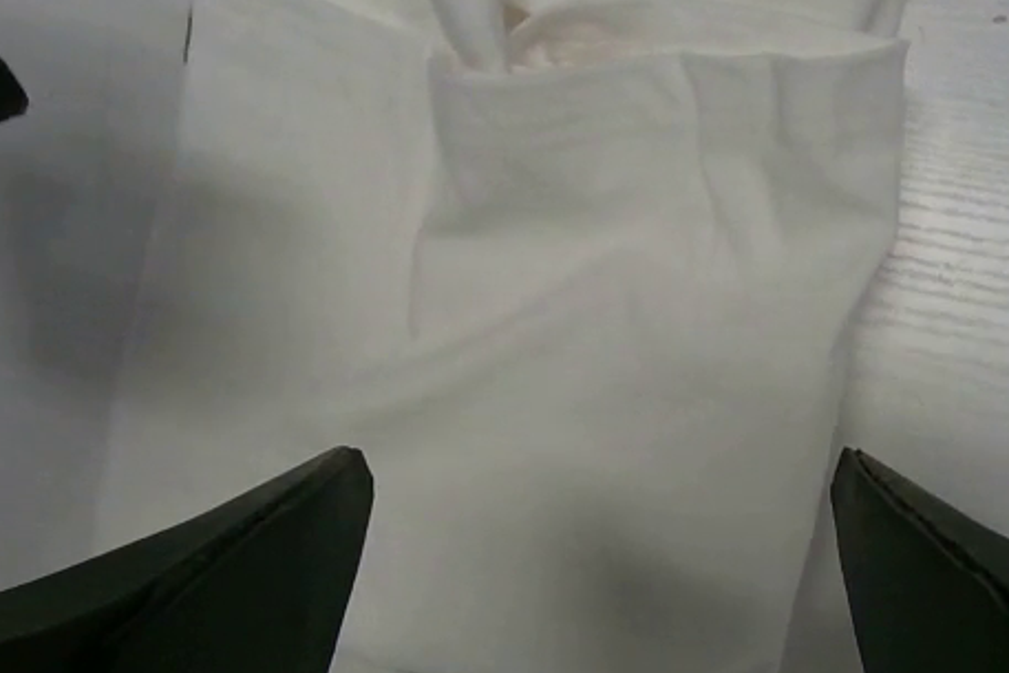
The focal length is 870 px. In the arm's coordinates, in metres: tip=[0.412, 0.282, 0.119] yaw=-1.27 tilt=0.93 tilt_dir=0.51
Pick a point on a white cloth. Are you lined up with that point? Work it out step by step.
White cloth: at (550, 263)
Going straight down, the gripper lands at: (709, 437)
Error right in the image ≈ -0.048 m
Error up in the image ≈ 0.051 m
Image right, in the arm's axes = (cos(yaw), sin(yaw)) = (cos(-1.27), sin(-1.27)) = (0.296, -0.955)
Image up, in the arm's axes = (-sin(yaw), cos(yaw)) = (0.955, 0.296)
Move = error right × image right + error up × image up = -0.048 × (0.296, -0.955) + 0.051 × (0.955, 0.296) = (0.034, 0.061) m
New position = tip + move = (0.412, 0.282) + (0.034, 0.061) = (0.446, 0.343) m
Length of the move = √(0.034² + 0.061²) = 0.070 m
Lined up (within 0.02 m)? 0.070 ≥ 0.02, so no
